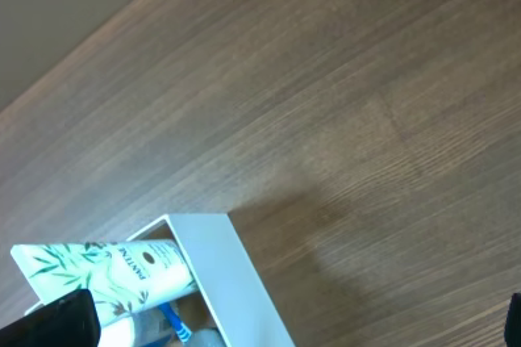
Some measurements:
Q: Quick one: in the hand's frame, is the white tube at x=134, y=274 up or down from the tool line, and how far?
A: down by 136 mm
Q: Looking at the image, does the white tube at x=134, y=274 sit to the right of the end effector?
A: no
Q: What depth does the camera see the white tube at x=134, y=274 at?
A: approximately 311 mm
